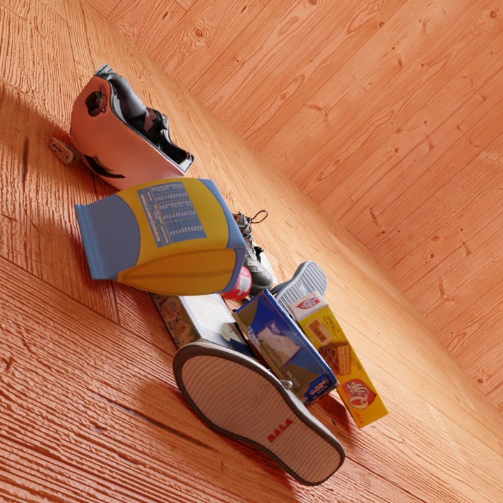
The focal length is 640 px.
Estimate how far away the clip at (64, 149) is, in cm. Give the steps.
Opposite edges: (50, 137), (75, 162)
Physical size across the line of sight ~ 5.9 cm
Size in pixels = sqrt((75 - 50)**2 + (162 - 137)**2) = 35 px
Distance = focal length * physical size / size in pixels = 640 * 5.9 / 35 = 107.9 cm
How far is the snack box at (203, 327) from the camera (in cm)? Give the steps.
Opposite edges: (151, 294), (255, 358)
Physical size across the line of sight ~ 17.9 cm
Size in pixels = sqrt((255 - 151)**2 + (358 - 294)**2) = 122 px
Distance = focal length * physical size / size in pixels = 640 * 17.9 / 122 = 93.9 cm
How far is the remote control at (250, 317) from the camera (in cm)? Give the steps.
Opposite edges: (234, 319), (287, 313)
Physical size across the line of sight ~ 9.4 cm
Size in pixels = sqrt((287 - 234)**2 + (319 - 313)**2) = 53 px
Distance = focal length * physical size / size in pixels = 640 * 9.4 / 53 = 113.5 cm
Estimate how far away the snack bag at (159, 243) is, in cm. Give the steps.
Opposite edges: (80, 235), (242, 235)
Physical size across the line of sight ~ 22.2 cm
Size in pixels = 242 - 80 = 162 px
Distance = focal length * physical size / size in pixels = 640 * 22.2 / 162 = 87.7 cm
